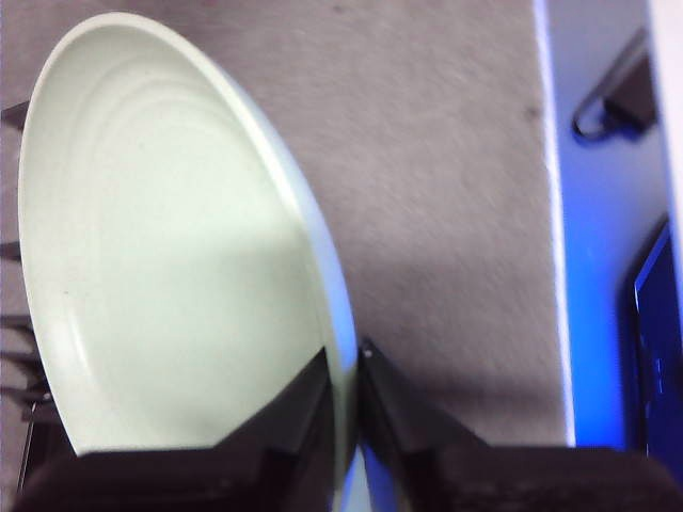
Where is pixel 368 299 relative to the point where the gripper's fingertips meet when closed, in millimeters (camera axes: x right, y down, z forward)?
(10, -5, 153)

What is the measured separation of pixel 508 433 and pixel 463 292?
0.230 ft

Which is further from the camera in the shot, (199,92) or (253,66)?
(253,66)

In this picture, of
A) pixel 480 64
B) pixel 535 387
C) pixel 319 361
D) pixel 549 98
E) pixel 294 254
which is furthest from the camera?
pixel 480 64

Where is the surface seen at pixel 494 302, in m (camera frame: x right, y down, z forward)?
(0.073, 0.023, 0.244)

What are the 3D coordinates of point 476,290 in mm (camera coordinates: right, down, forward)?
(65, 17, 249)

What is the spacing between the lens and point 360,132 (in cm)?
30.2

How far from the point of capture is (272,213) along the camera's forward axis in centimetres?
14.7

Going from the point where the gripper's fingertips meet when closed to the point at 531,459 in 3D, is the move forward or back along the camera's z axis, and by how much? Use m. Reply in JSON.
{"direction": "back", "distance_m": 0.067}

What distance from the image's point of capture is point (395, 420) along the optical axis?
0.284 feet

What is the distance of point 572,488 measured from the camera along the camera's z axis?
0.05m

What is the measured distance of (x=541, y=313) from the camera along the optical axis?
233mm

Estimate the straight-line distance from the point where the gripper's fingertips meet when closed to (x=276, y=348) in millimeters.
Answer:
43

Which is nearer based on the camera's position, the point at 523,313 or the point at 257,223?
the point at 257,223

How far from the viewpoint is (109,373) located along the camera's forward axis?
224 millimetres

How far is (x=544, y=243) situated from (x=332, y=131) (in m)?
0.15

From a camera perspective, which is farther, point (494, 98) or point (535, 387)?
point (494, 98)

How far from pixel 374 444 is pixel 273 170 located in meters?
0.06

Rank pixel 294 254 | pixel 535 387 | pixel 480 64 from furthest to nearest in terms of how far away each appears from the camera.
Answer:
pixel 480 64, pixel 535 387, pixel 294 254

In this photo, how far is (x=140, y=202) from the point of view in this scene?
0.19 m

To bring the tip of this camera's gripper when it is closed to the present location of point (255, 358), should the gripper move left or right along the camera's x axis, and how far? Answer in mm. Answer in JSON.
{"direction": "left", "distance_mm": 33}

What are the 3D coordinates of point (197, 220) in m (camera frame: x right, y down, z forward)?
(-0.054, -0.013, 0.173)

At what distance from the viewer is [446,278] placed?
0.844ft

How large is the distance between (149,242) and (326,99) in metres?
0.17

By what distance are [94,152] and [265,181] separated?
0.10m

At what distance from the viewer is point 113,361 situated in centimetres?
22.2

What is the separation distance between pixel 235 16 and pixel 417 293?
10.78 inches
